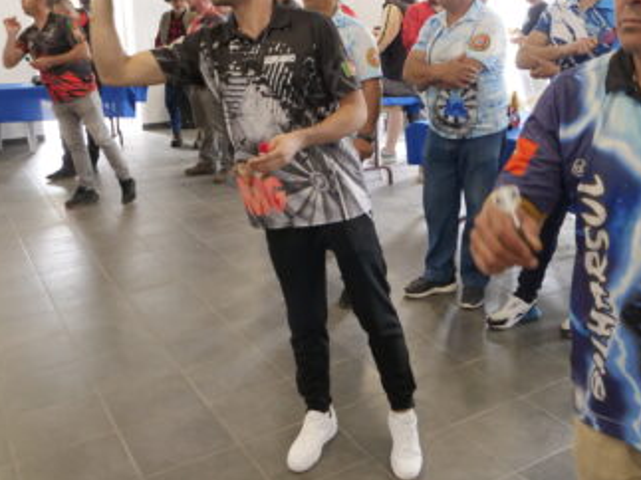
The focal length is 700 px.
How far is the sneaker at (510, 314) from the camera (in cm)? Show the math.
Edges: (486, 321), (537, 303)
Physical span across the line of sight: about 25.4 cm
Span in pixels = sqrt((537 - 486)^2 + (321 - 303)^2) = 54 px
Distance from the camera = focal length * physical span / span in pixels = 700 * 25.4 / 54 = 329.3 cm
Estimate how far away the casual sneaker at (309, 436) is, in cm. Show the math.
Edges: (329, 408), (298, 473)
Physical span across the line of sight: about 23.8 cm
Span in pixels = sqrt((329 - 298)^2 + (473 - 408)^2) = 72 px
Distance from the camera = focal length * physical span / span in pixels = 700 * 23.8 / 72 = 231.4 cm
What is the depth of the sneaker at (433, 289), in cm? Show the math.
Edges: (403, 292), (456, 282)
Physical span across the line of sight: about 28.0 cm
Span in pixels = sqrt((456 - 403)^2 + (292 - 282)^2) = 54 px
Distance from the camera = focal length * physical span / span in pixels = 700 * 28.0 / 54 = 363.0 cm
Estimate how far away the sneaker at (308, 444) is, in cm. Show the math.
Edges: (329, 409), (298, 473)
Physical span across the line of sight: about 23.7 cm
Span in pixels = sqrt((329 - 298)^2 + (473 - 409)^2) = 71 px
Distance from the camera = focal length * physical span / span in pixels = 700 * 23.7 / 71 = 233.7 cm
